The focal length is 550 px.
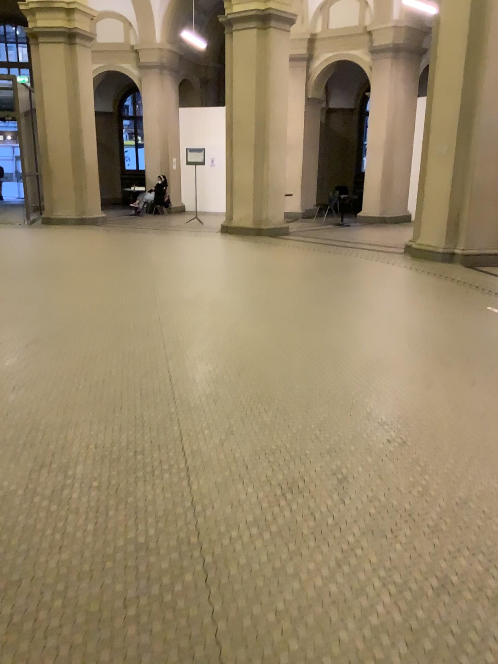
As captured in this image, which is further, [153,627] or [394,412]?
[394,412]

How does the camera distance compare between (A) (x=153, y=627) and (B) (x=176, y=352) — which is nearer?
(A) (x=153, y=627)

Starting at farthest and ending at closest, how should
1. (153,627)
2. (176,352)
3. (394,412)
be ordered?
1. (176,352)
2. (394,412)
3. (153,627)

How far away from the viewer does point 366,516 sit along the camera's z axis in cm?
226

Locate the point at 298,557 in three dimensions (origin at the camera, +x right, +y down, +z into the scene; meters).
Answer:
(0.18, 0.84, 2.00)

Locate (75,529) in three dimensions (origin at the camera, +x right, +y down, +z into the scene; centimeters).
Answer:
(-67, 80, 215)

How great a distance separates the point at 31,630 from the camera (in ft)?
5.54

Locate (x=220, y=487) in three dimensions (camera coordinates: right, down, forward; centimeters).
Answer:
(-12, 72, 245)

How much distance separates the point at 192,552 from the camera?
6.66 ft

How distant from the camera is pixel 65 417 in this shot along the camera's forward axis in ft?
10.2

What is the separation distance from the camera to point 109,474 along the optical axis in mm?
2537

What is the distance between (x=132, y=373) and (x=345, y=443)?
1.60 meters

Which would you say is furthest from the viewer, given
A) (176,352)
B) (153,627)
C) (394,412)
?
(176,352)

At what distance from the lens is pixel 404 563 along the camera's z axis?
6.52 feet

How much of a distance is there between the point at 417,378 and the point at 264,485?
169 centimetres

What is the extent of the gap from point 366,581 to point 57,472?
1458 mm

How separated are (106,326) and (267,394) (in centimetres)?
191

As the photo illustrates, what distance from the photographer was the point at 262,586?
6.10 ft

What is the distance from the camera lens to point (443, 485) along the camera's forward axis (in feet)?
8.18

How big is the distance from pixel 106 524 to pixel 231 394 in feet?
4.53

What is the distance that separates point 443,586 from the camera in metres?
1.88

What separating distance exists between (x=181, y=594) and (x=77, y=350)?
2.68 m
